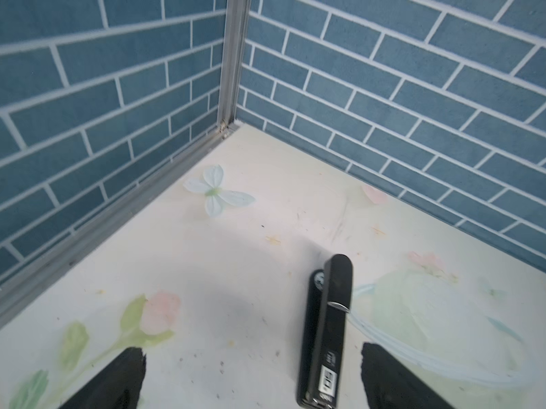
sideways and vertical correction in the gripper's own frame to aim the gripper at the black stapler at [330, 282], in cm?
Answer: right 8.5, down 8.8
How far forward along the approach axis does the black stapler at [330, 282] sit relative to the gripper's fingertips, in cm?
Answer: 13.1
